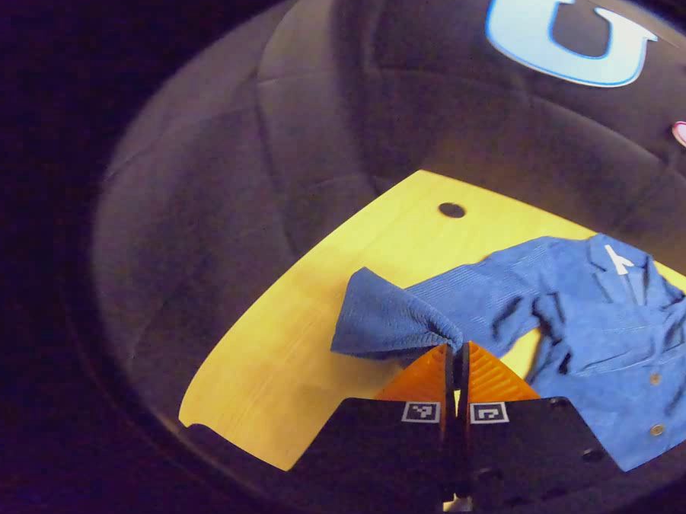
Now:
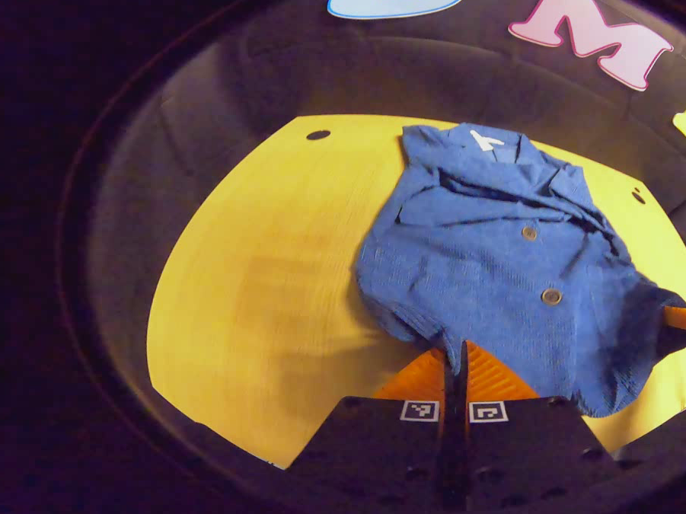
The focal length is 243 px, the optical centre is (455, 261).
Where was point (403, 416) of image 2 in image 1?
on the gripper
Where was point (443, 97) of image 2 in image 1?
[586, 196]
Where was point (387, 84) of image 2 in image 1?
[529, 164]
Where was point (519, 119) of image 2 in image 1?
[649, 234]
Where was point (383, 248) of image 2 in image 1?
hidden
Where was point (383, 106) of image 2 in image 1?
[521, 189]
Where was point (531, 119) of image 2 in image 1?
[660, 238]
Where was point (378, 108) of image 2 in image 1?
[510, 189]
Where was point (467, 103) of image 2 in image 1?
[607, 209]
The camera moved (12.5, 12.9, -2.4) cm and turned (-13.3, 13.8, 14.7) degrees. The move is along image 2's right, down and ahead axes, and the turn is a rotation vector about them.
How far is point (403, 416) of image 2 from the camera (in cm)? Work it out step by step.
Same point in image 1: it moves with the camera, so can't triangulate
Depth by eye: about 6.5 cm
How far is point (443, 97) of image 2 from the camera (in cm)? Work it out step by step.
Same point in image 1: (586, 196)
Lens distortion: too large to triangulate
Depth by eye: about 42.6 cm
